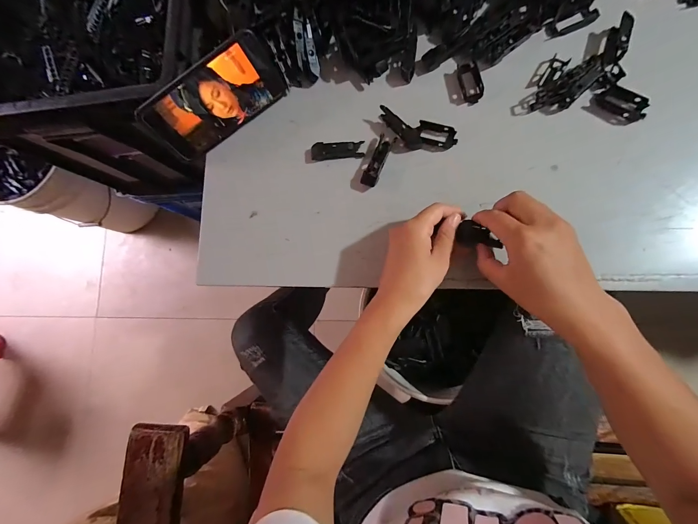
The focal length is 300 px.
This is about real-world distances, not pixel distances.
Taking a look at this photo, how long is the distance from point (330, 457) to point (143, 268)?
106.0 centimetres

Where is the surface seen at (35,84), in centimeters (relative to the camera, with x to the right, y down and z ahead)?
(-50.8, -28.8, 48.2)

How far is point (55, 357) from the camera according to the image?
115.8cm

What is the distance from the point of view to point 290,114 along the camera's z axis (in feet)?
1.292

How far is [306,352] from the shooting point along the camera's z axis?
1.653ft

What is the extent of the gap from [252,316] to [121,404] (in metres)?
0.888

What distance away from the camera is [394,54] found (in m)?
0.372

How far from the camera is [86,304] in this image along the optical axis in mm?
1103

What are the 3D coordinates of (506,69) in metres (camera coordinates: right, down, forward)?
(0.184, -0.225, 0.347)

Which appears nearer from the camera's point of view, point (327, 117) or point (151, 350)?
point (327, 117)

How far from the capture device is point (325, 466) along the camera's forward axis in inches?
11.06

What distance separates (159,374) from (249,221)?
36.42 inches

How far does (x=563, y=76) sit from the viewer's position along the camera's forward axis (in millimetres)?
334

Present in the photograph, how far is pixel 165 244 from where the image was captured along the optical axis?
1.059m

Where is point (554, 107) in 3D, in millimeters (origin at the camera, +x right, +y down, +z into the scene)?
(236, -178, 341)

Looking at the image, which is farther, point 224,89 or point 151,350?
point 151,350

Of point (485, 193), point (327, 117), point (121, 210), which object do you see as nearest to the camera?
point (485, 193)

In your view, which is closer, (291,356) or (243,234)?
(243,234)

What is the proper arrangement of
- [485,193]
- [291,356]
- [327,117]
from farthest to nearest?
[291,356] → [327,117] → [485,193]

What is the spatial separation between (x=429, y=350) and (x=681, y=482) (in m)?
0.322

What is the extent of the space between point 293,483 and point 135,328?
1.013m

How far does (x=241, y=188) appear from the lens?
1.277 feet

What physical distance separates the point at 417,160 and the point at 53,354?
1.552m
